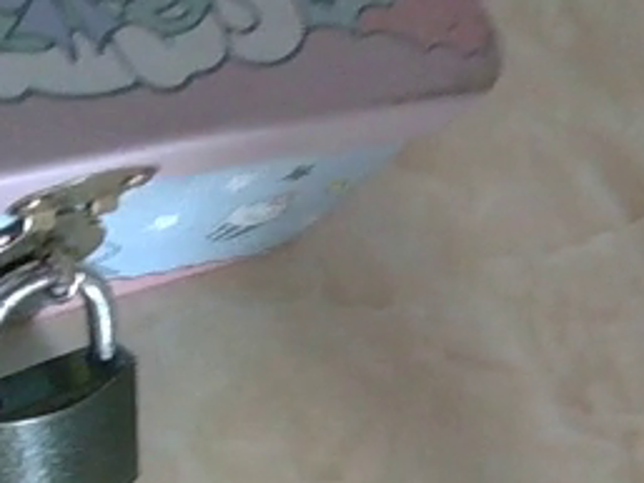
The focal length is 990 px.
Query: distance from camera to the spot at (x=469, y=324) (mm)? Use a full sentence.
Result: Relative to the camera, the spot at (x=469, y=324) sits at a depth of 257 mm.
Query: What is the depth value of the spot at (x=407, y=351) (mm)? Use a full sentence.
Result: The camera sees the spot at (x=407, y=351) at a depth of 242 mm.
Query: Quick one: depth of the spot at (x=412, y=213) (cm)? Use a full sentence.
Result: The spot at (x=412, y=213) sits 26.3 cm from the camera.
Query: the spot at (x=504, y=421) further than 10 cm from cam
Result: yes
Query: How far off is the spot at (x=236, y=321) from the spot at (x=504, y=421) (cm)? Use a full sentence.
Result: The spot at (x=236, y=321) lies at a distance from the spot at (x=504, y=421) of about 7.7 cm.
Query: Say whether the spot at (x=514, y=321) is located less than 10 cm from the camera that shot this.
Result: no
